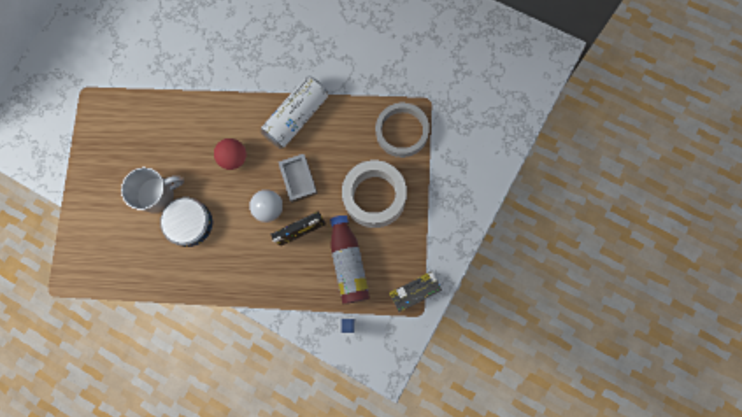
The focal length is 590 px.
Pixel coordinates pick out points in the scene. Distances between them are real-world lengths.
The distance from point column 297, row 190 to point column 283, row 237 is 108 mm.
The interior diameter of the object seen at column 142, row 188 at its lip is 71 mm.
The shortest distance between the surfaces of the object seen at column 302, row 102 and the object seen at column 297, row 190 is 21 mm.
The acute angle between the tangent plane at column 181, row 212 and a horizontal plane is 0 deg.
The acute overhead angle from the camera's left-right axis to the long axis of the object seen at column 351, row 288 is 78 deg.
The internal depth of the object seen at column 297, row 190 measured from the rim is 14 mm.
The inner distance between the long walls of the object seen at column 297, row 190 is 36 mm.
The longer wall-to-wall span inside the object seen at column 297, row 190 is 62 mm.
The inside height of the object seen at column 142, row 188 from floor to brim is 53 mm.
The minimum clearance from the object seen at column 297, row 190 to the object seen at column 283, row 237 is 45 mm.
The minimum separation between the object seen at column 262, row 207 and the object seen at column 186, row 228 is 75 mm.
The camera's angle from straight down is 12 deg.
